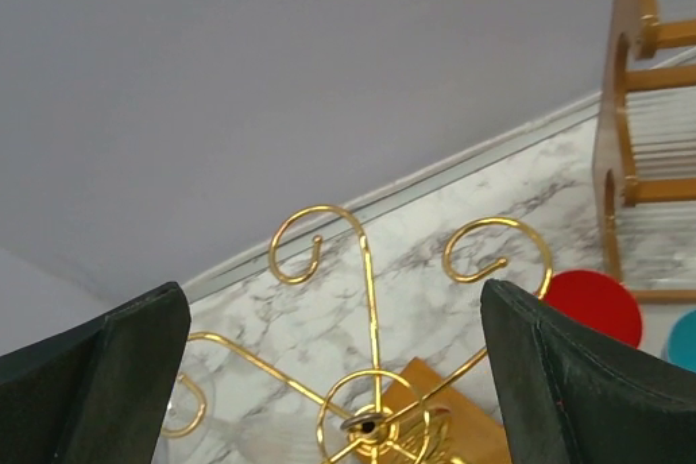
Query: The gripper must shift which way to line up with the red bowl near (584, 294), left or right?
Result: right
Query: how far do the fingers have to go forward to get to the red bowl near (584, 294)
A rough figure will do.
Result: around 15 cm
